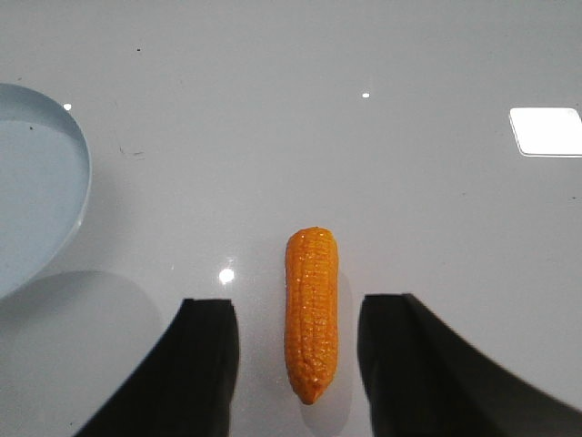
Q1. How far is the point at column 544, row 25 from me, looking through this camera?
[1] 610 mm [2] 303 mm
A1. 1

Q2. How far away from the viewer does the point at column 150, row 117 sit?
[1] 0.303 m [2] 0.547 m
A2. 2

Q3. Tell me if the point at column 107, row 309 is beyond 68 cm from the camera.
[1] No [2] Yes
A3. 1

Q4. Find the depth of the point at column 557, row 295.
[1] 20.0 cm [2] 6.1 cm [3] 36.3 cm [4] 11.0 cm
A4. 3

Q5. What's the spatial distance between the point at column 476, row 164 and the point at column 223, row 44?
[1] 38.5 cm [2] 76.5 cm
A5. 1

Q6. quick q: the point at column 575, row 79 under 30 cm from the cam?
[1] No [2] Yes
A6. 1

